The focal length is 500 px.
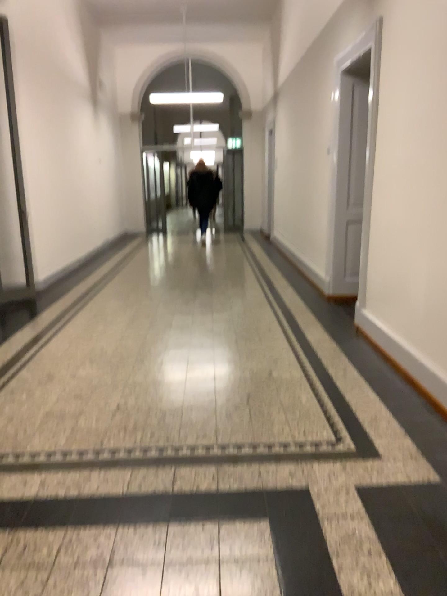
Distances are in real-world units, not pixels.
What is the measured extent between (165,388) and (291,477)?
1.22 metres

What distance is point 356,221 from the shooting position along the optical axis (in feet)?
15.9

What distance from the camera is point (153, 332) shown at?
14.6ft

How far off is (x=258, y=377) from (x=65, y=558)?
6.04ft

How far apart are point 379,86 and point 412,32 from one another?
1.87 feet

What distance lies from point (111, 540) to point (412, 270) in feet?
7.89

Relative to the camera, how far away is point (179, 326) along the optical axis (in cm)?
462

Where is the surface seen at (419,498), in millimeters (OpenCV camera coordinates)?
(825, 868, 2080)

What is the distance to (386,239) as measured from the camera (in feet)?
11.9

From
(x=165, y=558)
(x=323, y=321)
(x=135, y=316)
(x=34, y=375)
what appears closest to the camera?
(x=165, y=558)

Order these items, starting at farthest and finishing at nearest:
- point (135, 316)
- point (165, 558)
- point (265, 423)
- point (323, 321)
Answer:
point (135, 316) → point (323, 321) → point (265, 423) → point (165, 558)

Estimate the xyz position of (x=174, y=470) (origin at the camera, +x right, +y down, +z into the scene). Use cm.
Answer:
(-22, 84, 231)

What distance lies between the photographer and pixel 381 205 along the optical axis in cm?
376

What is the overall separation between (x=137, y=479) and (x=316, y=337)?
7.48 ft

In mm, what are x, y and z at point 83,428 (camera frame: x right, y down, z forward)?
(-765, 755, 2732)

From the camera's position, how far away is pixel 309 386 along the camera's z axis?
322 centimetres

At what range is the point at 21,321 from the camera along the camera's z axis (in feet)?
16.3

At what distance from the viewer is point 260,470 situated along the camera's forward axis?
2301mm

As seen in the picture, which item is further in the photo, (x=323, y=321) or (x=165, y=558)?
(x=323, y=321)

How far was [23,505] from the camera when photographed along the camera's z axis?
6.95ft

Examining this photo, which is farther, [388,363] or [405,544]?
[388,363]

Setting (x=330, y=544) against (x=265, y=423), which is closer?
(x=330, y=544)

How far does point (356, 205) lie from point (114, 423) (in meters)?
3.17
